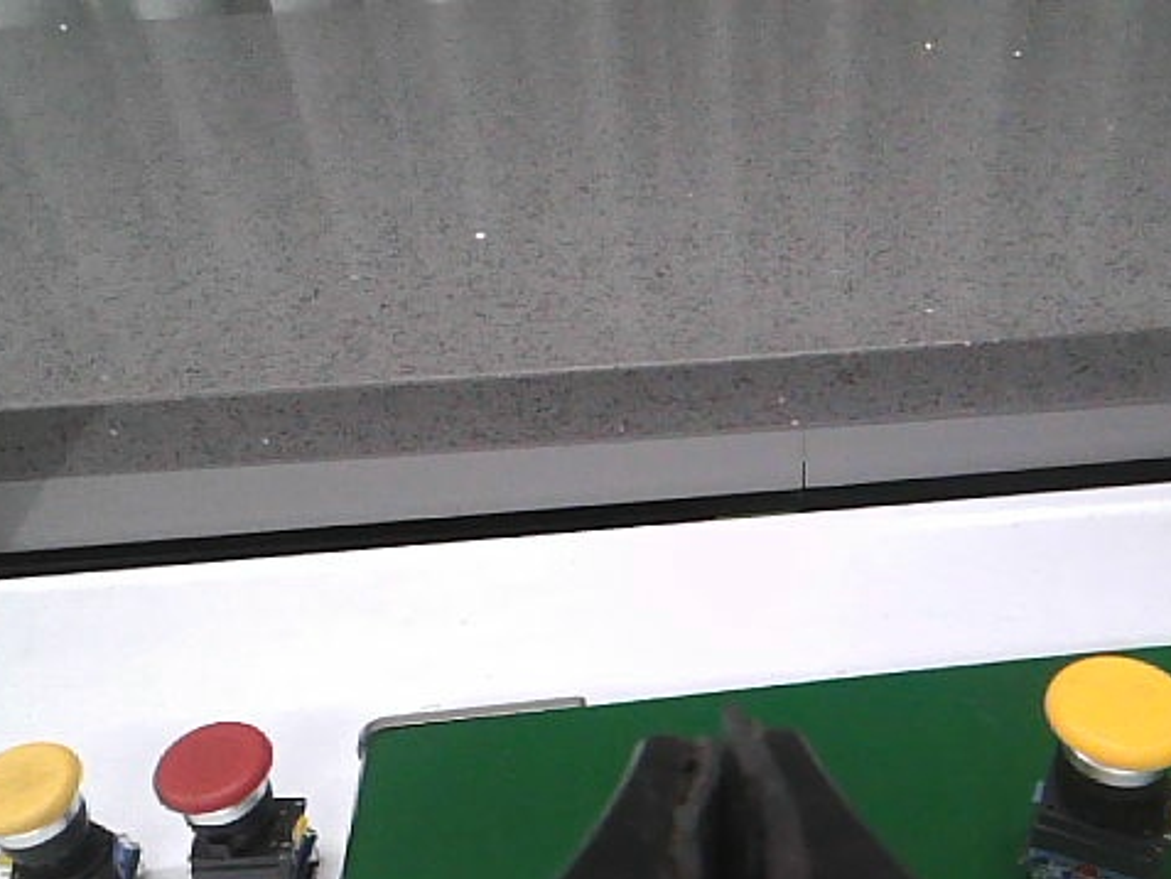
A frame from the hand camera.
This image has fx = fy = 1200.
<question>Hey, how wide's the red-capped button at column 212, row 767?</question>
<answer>3.7 cm.</answer>
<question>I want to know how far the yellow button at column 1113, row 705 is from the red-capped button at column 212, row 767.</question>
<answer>29.2 cm.</answer>
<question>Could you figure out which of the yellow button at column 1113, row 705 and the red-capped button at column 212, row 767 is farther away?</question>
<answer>The red-capped button.</answer>
